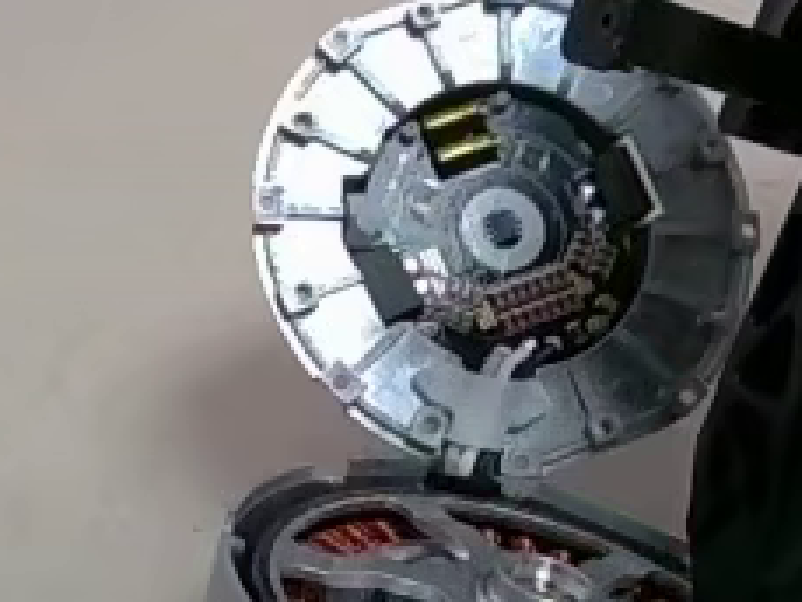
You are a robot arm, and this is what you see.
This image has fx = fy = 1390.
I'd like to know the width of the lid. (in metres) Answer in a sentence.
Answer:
The physical width of the lid comes out to 0.074 meters.
